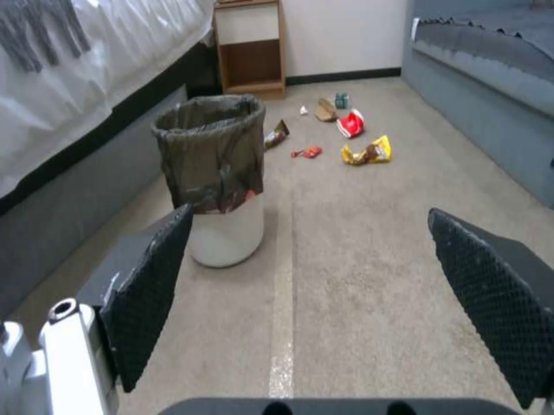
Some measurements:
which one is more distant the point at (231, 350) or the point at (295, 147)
point at (295, 147)

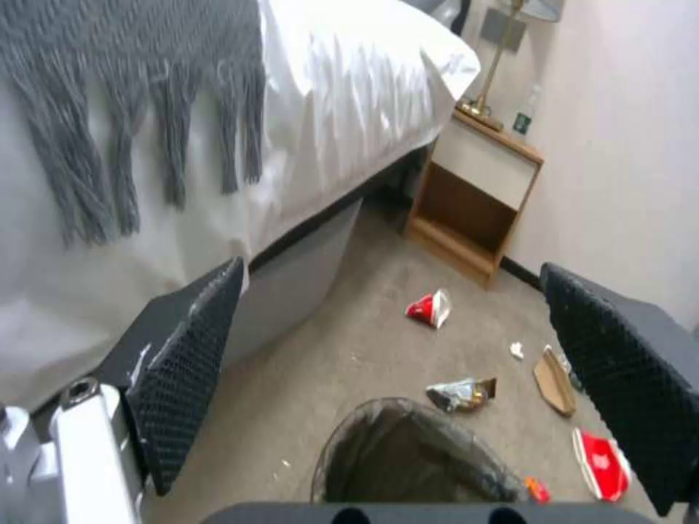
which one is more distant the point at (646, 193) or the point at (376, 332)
point at (646, 193)

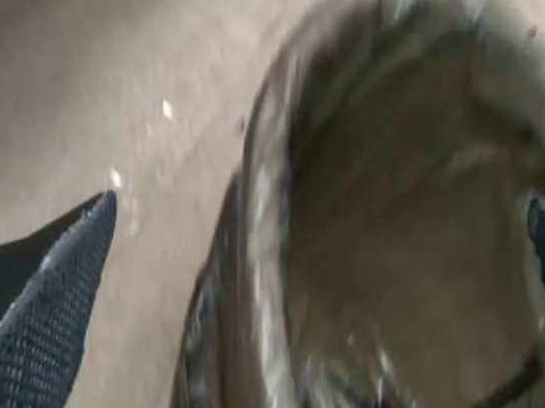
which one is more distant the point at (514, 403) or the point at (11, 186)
point at (11, 186)

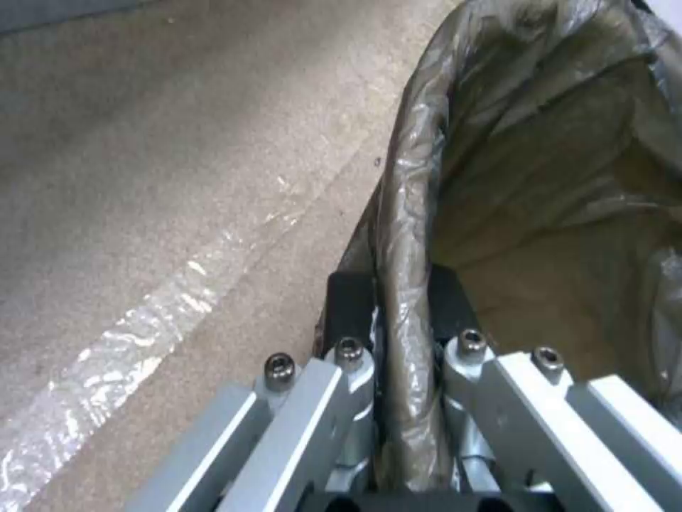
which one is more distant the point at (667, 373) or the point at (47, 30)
point at (47, 30)

